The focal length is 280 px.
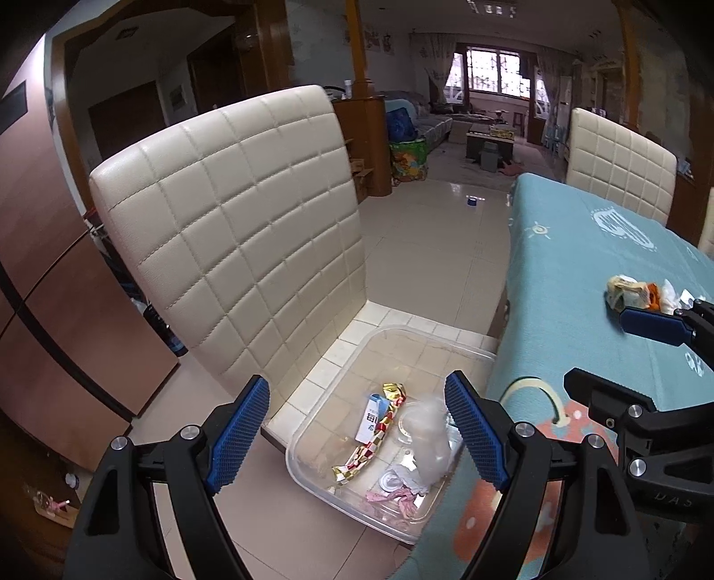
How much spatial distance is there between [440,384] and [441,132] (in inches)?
161.52

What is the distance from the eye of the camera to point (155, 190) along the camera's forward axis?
0.699 ft

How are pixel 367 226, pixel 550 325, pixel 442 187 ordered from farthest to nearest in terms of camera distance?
pixel 442 187 → pixel 367 226 → pixel 550 325

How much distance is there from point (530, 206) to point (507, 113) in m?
5.646

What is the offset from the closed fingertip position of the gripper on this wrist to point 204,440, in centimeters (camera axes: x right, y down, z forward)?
(-4.7, 0.7, -6.3)

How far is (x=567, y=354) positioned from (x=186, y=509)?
0.256 m

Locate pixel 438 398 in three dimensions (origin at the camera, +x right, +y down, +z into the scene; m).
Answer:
(0.143, 0.167, 0.447)

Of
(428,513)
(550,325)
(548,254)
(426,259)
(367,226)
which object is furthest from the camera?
(367,226)

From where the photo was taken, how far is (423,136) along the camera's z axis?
7.971 feet

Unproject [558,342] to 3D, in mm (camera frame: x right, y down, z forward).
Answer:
(173, 34, 187)

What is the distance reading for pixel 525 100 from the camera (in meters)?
3.503

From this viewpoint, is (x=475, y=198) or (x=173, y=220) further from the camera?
(x=475, y=198)

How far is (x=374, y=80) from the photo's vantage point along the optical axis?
3013 millimetres

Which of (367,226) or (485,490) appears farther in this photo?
(367,226)

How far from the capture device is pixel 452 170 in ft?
8.628

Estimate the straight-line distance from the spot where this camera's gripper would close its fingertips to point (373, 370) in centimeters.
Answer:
31.6

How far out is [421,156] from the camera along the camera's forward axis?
2.301 meters

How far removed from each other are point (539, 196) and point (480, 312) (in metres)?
0.895

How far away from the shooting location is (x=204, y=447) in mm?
66

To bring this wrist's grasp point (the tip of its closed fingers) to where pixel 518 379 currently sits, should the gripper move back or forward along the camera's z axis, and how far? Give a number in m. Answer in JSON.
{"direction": "forward", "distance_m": 0.052}

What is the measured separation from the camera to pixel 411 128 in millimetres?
2264

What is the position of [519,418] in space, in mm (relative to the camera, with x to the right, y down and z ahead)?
(114, 81, 157)

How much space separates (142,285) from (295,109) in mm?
325

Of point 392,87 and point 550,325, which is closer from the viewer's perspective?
point 550,325

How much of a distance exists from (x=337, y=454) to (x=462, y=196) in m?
2.276

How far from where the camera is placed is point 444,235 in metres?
1.699

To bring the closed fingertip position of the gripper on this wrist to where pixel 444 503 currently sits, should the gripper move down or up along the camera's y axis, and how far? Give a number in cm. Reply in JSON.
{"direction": "down", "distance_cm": 12.2}
